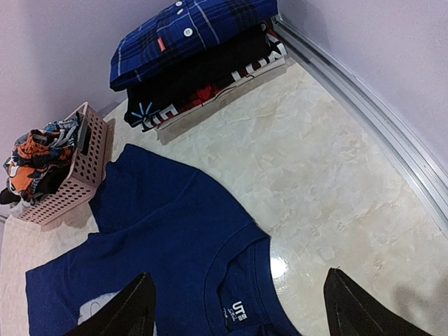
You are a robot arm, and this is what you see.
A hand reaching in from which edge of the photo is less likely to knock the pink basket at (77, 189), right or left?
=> Right
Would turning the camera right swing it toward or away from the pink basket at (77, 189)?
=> Away from
